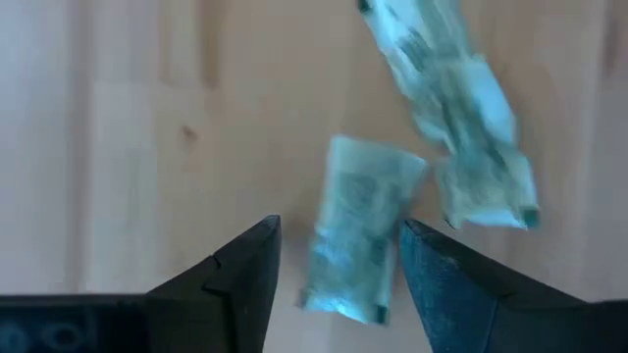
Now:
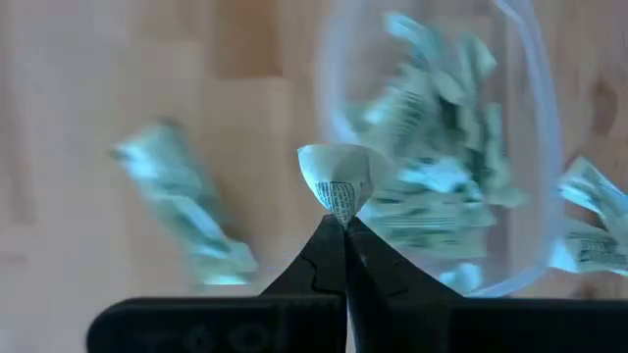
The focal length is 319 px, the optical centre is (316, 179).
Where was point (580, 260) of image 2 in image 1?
out of view
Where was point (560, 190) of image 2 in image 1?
out of view
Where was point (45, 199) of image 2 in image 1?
[244, 55]
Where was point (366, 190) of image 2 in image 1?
moved
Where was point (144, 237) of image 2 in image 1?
[372, 134]
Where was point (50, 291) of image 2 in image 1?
[226, 193]
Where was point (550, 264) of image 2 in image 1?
out of view
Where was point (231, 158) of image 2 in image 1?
[516, 34]
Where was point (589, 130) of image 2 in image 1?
out of view
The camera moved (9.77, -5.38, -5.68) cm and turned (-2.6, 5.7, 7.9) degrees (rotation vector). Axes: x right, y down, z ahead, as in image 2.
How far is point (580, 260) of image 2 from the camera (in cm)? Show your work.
In image 1: out of view, so can't triangulate
Depth ≈ 19.3 cm
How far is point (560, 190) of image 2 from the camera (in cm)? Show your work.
In image 1: out of view, so can't triangulate
Depth ≈ 19.5 cm
